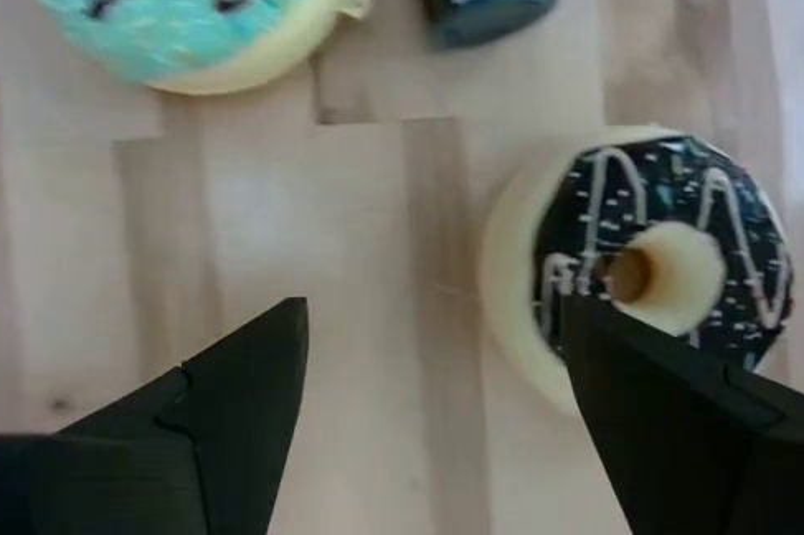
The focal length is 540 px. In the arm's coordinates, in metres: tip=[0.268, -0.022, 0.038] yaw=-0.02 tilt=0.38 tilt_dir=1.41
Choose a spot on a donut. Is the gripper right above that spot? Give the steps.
Donut: at (633, 220)
Spot straight below the gripper: (424, 298)
Error right in the picture ≈ 0.050 m
Error up in the picture ≈ 0.022 m
Picture right, in the arm's axes = (cos(yaw), sin(yaw)) = (cos(-0.02), sin(-0.02)) = (1.000, -0.020)
Picture up, in the arm's axes = (-sin(yaw), cos(yaw)) = (0.020, 1.000)
Move = error right × picture right + error up × picture up = 0.050 × (1.000, -0.020) + 0.022 × (0.020, 1.000) = (0.050, 0.021) m
New position = tip + move = (0.268, -0.022) + (0.050, 0.021) = (0.318, -0.001) m
Distance to move = √(0.050² + 0.021²) = 0.054 m
Lined up (within 0.02 m)? 0.054 ≥ 0.02, so no
